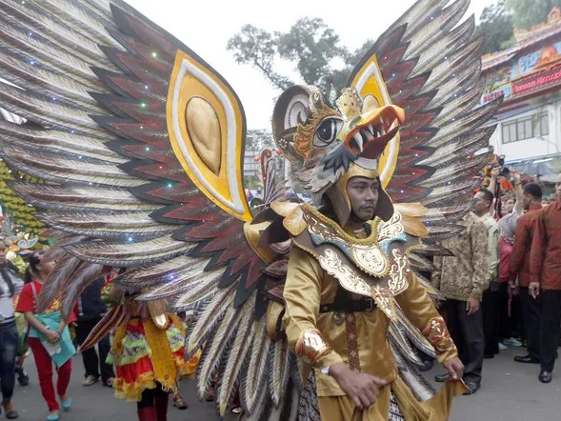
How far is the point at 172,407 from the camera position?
4.84m

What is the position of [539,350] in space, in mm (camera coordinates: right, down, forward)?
(2534, 1365, 5358)

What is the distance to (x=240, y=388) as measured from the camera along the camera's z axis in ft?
8.88

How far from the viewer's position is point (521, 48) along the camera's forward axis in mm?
21124

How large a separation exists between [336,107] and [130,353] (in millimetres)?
2171

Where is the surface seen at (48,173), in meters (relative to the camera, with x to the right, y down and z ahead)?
(-1.04, -0.16, 2.47)

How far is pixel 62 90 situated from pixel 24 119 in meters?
0.35

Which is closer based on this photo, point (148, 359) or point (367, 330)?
point (367, 330)

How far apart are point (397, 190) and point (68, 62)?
2.05m

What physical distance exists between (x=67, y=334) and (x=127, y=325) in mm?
1401

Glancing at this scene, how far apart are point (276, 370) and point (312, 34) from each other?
29.3 metres

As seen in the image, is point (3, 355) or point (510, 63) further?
point (510, 63)

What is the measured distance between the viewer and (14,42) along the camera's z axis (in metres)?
2.38

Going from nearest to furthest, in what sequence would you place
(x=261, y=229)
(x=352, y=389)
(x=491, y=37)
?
1. (x=352, y=389)
2. (x=261, y=229)
3. (x=491, y=37)

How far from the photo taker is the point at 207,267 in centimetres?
275

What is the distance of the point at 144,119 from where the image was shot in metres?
2.63

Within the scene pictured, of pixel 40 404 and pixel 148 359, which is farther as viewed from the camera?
pixel 40 404

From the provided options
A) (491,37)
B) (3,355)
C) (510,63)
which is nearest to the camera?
(3,355)

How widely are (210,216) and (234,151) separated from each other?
370mm

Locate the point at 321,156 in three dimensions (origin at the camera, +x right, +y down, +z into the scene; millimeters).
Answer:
(179, -235, 2396)

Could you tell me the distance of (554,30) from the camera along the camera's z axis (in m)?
19.4

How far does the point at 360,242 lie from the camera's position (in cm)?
230

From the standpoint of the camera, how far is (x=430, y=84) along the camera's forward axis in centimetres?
367
